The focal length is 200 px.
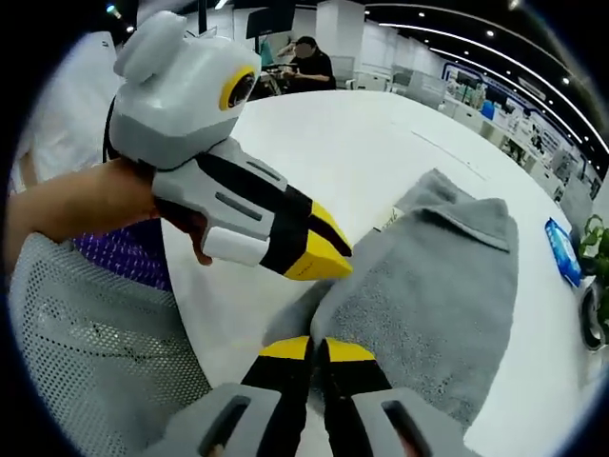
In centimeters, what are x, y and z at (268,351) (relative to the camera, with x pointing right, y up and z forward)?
(-2.1, -5.3, 8.5)

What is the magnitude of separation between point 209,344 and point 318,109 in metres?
0.59

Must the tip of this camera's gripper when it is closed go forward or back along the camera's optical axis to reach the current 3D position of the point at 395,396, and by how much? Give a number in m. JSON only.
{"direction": "back", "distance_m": 0.078}

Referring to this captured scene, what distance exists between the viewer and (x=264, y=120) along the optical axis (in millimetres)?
437

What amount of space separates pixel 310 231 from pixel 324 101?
650 mm

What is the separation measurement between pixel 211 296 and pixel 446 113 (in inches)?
107.25

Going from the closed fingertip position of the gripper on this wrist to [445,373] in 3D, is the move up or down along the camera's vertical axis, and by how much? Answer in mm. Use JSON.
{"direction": "down", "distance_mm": 45}

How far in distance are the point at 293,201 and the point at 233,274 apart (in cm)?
9.7

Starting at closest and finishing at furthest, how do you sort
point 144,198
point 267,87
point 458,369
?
1. point 144,198
2. point 458,369
3. point 267,87

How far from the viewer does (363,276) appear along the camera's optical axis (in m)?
0.16

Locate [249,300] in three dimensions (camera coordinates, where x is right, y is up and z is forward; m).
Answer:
(-0.055, -0.052, 0.164)

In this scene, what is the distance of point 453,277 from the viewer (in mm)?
153

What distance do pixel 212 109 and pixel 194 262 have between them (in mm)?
164

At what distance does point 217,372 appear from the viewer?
12.2 cm

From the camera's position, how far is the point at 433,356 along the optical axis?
11.2cm

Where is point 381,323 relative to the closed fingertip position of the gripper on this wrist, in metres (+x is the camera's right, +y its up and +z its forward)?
(0.039, -0.005, 0.004)

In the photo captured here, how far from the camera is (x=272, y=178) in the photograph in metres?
0.14

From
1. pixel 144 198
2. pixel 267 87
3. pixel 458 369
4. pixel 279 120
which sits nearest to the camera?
pixel 144 198

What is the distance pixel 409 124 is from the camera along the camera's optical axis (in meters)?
0.47

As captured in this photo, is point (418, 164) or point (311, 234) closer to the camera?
point (311, 234)

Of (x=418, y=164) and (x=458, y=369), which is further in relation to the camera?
(x=418, y=164)

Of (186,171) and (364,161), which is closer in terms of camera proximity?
(186,171)

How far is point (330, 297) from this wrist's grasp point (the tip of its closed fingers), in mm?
20

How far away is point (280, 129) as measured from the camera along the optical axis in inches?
15.44

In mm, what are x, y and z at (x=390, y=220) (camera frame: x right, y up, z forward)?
(92, 24, 223)

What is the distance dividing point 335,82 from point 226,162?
91.49 inches

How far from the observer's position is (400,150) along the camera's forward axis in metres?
0.34
